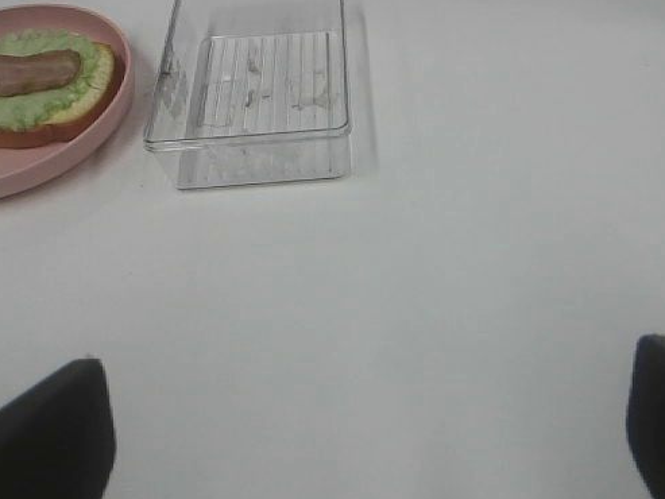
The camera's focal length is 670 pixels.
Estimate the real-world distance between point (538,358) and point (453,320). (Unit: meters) 0.051 m
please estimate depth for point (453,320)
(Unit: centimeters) 39.0 cm
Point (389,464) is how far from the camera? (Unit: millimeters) 345 mm
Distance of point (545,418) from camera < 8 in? Nope
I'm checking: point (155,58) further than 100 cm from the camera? Nope
